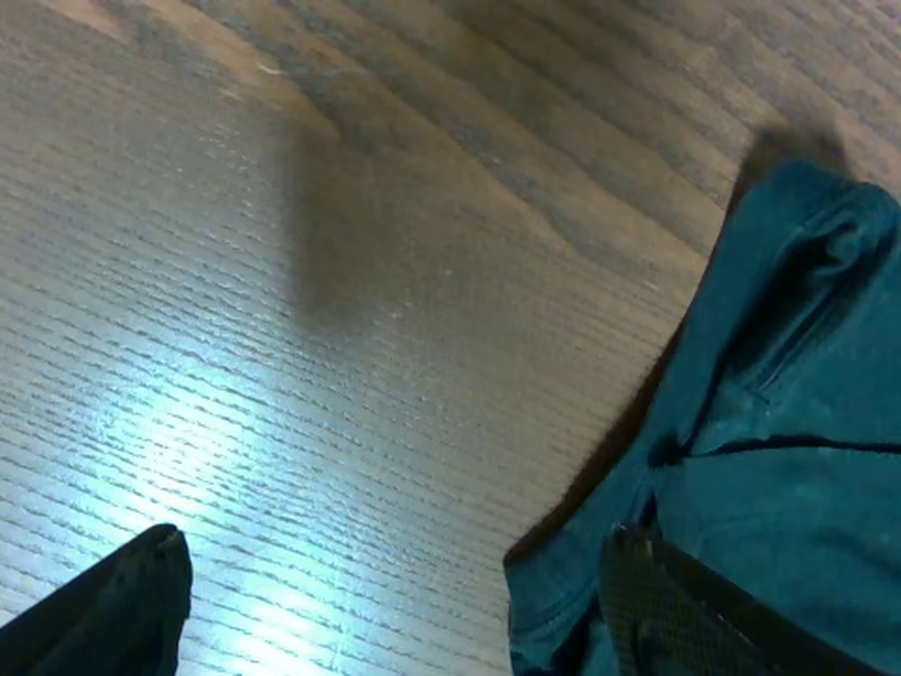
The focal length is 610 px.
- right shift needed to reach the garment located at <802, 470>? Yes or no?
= Yes
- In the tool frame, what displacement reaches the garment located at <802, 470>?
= Right 14.2 cm, down 6.1 cm, forward 9.8 cm
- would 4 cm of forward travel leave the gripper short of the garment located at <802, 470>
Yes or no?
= Yes
